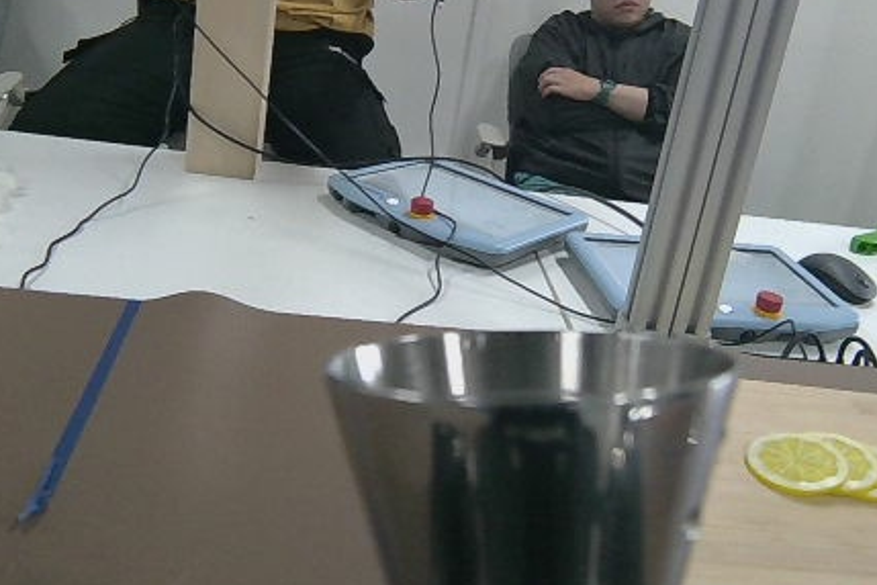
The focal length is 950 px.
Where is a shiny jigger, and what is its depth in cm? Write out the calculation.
Location: (532, 467)
Edge pixels: (366, 504), (700, 504)
Apparent size = 700 - 366 = 334 px
True size ≈ 7.5 cm
Distance = focal length × true size / apparent size = 950 × 7.5 / 334 = 21.3 cm
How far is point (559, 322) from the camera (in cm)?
101.3
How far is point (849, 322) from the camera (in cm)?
105.7
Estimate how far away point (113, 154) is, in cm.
130.0
